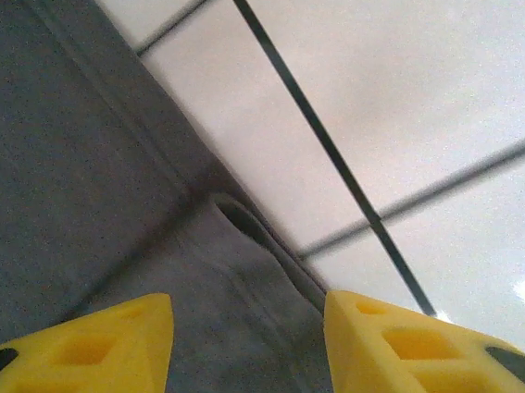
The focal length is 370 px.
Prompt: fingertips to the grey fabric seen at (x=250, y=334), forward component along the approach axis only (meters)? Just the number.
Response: 0.041

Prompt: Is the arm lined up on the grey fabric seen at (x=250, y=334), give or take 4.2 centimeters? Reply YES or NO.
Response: NO

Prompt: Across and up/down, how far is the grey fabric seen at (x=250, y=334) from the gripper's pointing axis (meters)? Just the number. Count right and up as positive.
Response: (0.002, -0.057)

